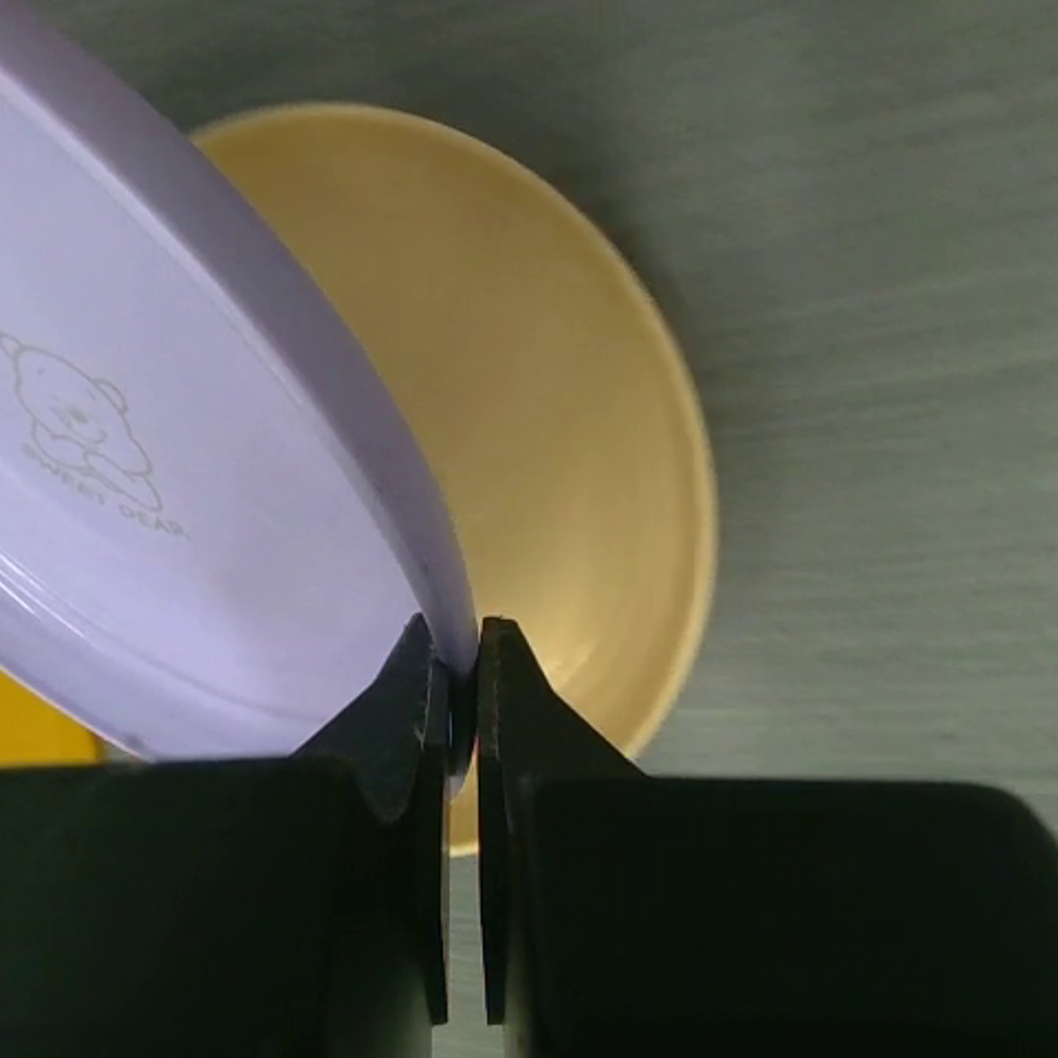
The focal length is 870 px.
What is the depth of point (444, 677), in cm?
11.5
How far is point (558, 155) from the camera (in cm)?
21.0
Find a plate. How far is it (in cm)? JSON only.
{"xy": [523, 351], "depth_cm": 21.4}
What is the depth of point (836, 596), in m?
0.214
